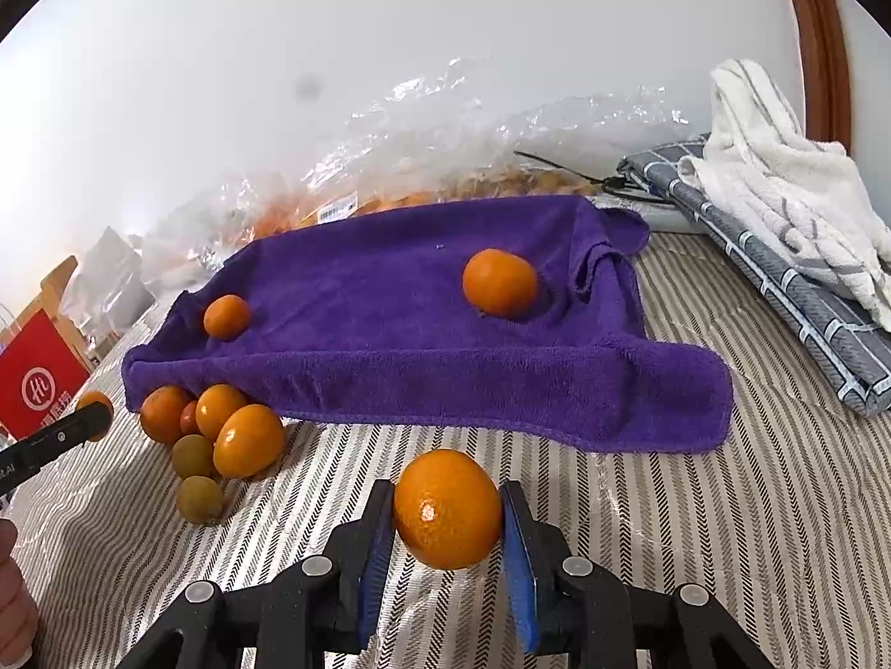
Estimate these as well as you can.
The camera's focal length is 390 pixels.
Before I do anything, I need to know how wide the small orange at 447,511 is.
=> About 3 cm, judging by the image.
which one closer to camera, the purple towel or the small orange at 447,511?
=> That's the small orange.
